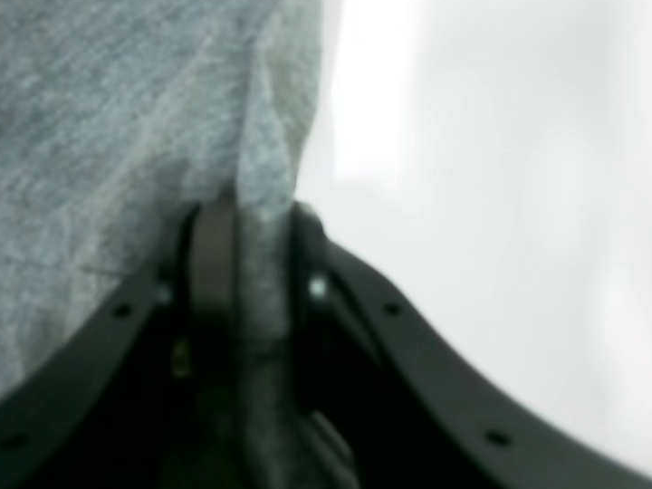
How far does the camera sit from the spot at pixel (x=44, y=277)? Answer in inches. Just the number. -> 4.6
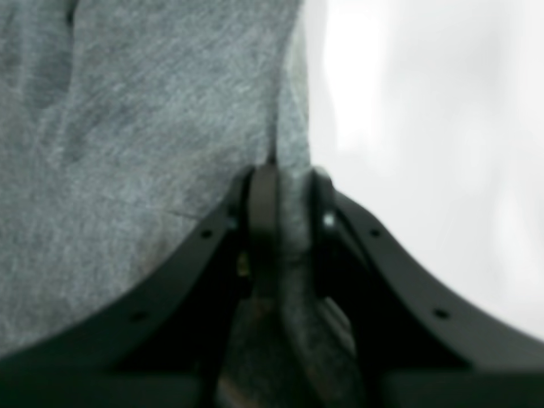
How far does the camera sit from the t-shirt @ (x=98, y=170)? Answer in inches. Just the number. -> 5.4
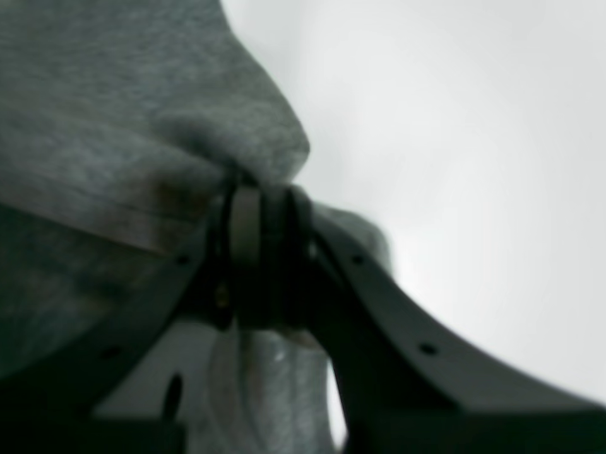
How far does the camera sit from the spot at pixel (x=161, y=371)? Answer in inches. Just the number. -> 2.4
